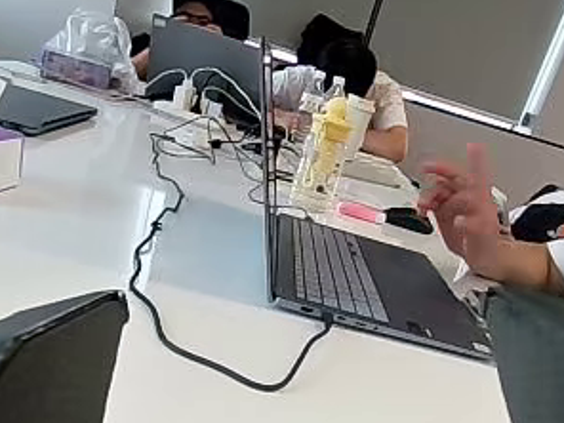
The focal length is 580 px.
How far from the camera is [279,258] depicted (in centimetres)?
69.4

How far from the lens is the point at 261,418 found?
1.294 ft

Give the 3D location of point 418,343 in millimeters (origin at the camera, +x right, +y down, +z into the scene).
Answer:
(142, 138, 586)

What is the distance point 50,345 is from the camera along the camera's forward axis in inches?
2.98

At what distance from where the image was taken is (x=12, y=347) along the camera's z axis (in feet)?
0.23

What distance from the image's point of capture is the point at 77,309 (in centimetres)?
8.6

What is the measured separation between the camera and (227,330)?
499 mm

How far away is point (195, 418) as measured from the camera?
37.6 cm

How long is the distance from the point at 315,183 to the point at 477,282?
334 mm

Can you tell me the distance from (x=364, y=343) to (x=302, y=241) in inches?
10.63

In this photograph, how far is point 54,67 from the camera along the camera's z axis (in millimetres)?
1560

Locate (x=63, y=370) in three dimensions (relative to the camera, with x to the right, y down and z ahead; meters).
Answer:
(-0.030, 0.022, 0.079)

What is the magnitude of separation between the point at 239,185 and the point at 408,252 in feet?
1.04

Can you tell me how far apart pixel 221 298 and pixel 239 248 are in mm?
154

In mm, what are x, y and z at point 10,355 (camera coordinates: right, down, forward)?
(-32, 17, 68)

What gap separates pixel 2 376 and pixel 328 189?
0.98m

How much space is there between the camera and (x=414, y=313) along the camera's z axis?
2.136ft
